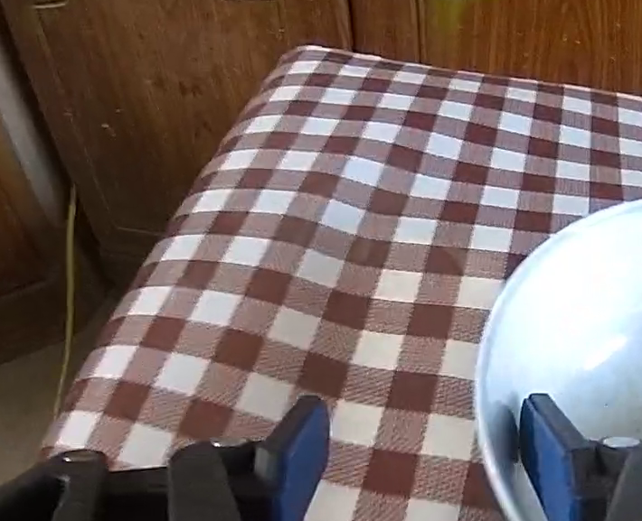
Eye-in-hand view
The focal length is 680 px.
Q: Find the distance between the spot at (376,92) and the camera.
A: It's about 33.8 cm away.
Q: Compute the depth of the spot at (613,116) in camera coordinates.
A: 31.6 cm, roughly.
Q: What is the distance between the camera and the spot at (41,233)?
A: The spot at (41,233) sits about 75.0 cm away.
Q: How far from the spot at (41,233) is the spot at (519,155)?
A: Looks like 62.0 cm.
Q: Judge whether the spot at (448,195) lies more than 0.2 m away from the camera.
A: Yes.
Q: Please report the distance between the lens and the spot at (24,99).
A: Approximately 67.2 cm.
